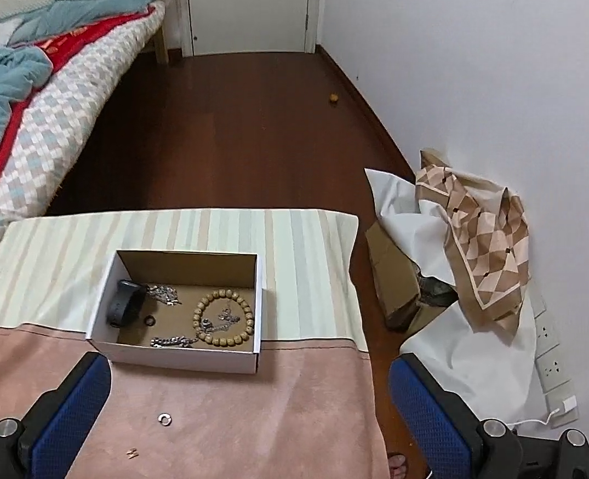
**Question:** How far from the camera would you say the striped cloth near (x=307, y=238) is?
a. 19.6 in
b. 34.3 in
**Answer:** a

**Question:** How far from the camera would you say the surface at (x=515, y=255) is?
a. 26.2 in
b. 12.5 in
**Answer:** a

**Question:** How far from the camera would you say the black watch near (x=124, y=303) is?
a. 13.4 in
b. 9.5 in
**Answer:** a

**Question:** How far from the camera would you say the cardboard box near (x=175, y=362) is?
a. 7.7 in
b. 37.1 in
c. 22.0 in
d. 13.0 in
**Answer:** d

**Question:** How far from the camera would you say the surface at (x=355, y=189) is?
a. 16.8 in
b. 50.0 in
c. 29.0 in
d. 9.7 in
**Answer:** b

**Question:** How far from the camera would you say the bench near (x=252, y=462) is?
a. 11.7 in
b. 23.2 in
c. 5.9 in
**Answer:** a

